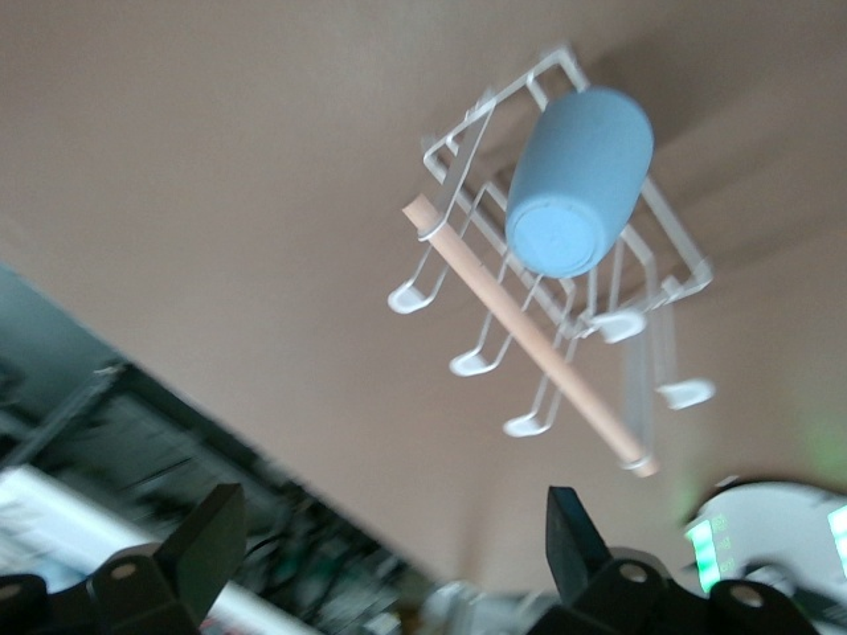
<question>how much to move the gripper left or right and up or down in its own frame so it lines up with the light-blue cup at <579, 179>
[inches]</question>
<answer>The gripper should go 3.3 inches to the right and 4.9 inches up.</answer>
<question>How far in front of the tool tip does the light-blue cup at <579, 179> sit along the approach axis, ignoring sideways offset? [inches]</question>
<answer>Around 3.8 inches to go.</answer>
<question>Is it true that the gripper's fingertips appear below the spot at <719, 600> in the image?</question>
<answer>No.</answer>
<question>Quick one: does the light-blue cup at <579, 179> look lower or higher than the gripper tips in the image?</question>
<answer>In the image, the light-blue cup at <579, 179> appears higher than the gripper tips.</answer>
